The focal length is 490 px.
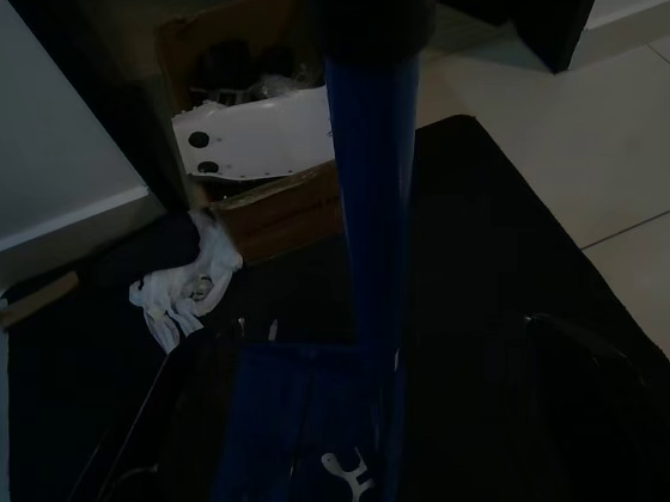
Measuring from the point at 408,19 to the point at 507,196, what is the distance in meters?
0.750

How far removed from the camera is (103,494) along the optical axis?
0.206 feet

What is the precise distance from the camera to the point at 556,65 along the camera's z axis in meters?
0.899

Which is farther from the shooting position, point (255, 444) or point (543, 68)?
point (543, 68)

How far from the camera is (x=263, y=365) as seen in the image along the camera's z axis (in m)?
0.672

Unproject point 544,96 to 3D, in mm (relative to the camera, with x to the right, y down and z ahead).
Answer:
(386, -285, 889)

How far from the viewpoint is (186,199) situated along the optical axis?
81.4 centimetres

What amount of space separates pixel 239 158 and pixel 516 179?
0.444 m

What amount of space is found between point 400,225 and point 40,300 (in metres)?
0.818

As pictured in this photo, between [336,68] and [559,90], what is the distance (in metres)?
0.948

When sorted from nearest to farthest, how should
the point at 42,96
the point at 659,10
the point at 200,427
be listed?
the point at 200,427
the point at 42,96
the point at 659,10

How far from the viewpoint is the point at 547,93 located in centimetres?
89.1

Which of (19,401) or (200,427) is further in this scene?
(19,401)

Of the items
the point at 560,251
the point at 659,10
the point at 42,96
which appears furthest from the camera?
the point at 659,10

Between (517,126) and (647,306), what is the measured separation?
369 millimetres

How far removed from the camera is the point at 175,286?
0.733m

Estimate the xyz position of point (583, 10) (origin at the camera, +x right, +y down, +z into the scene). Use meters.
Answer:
(0.420, -0.409, 0.815)

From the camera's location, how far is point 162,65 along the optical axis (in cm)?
78.9

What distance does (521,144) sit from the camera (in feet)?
2.766

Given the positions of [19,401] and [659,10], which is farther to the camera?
[659,10]

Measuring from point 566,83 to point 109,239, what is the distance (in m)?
0.856

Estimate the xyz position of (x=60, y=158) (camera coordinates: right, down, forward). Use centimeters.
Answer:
(-37.4, -12.6, 66.6)

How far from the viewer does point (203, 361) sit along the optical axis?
0.088 m
